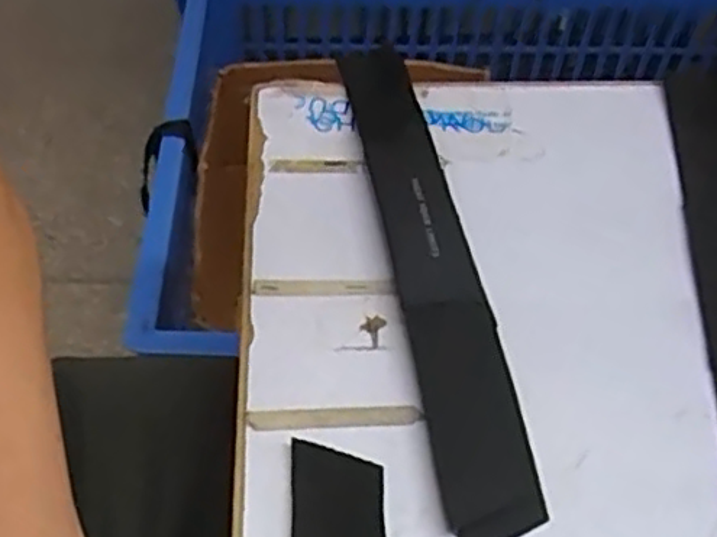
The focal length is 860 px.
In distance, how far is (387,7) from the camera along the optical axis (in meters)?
1.196

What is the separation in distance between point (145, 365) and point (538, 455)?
22.9cm

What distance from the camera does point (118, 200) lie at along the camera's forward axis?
1.486 m

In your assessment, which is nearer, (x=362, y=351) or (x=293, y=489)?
(x=293, y=489)

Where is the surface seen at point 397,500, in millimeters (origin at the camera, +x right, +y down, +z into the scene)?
(16, 95, 352)

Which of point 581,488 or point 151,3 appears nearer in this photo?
point 581,488

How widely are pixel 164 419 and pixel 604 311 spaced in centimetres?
23.8

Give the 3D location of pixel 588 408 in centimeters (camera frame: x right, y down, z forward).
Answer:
(10.2, 6.3, 38.6)

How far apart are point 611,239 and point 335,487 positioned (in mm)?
202

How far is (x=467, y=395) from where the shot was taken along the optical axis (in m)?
0.383

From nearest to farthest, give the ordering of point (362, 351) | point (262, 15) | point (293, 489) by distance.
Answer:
point (293, 489), point (362, 351), point (262, 15)

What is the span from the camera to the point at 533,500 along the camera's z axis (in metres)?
0.355

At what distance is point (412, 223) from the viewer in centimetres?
42.5

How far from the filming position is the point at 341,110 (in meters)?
0.500

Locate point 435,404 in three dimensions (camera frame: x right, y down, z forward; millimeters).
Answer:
(34, 60, 381)

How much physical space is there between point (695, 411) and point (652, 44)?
870 mm

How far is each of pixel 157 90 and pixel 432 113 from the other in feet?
4.371

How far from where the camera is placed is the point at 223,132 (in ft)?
3.397

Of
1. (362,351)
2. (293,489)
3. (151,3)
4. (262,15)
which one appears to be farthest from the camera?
(151,3)

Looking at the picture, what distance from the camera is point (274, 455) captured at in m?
0.365

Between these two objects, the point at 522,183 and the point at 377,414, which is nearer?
the point at 377,414

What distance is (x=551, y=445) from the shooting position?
372 millimetres

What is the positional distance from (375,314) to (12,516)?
0.611 feet
